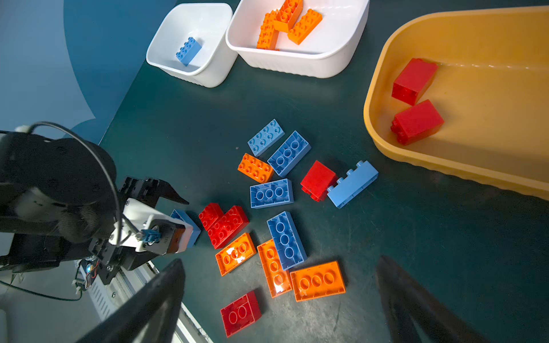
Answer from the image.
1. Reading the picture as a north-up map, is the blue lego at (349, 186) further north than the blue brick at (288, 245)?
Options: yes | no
yes
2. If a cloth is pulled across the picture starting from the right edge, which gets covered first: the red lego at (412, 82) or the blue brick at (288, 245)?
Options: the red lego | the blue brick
the red lego
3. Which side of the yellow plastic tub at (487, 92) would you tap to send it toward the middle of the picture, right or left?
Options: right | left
right
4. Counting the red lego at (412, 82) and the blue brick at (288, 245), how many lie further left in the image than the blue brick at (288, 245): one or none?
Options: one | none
none
